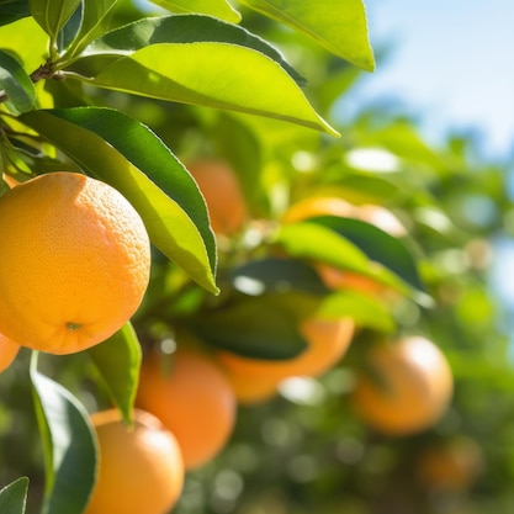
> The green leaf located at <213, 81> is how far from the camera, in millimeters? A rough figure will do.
615
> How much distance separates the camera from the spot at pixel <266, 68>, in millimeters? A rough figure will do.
598
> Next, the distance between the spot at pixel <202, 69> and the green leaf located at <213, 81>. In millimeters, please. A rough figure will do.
7
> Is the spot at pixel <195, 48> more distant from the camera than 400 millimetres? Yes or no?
Yes.
